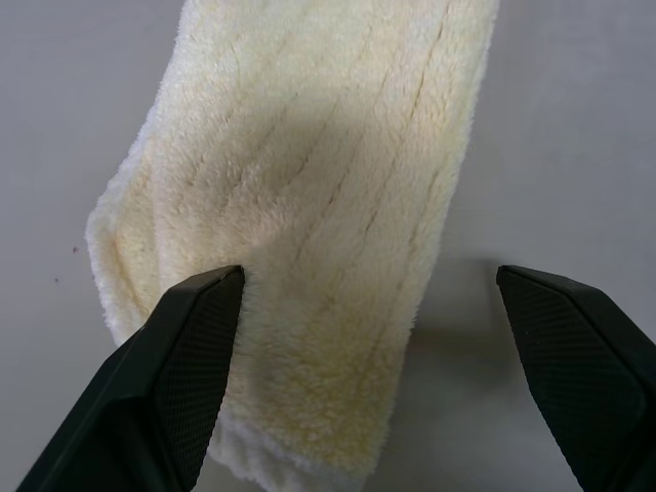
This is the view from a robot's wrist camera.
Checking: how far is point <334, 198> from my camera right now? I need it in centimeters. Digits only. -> 10.3
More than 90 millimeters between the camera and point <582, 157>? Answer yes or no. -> yes
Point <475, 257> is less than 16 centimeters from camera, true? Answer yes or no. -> yes
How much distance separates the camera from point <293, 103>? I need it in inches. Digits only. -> 4.5
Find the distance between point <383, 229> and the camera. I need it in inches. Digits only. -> 4.0
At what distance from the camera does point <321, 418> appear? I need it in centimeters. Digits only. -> 8.4
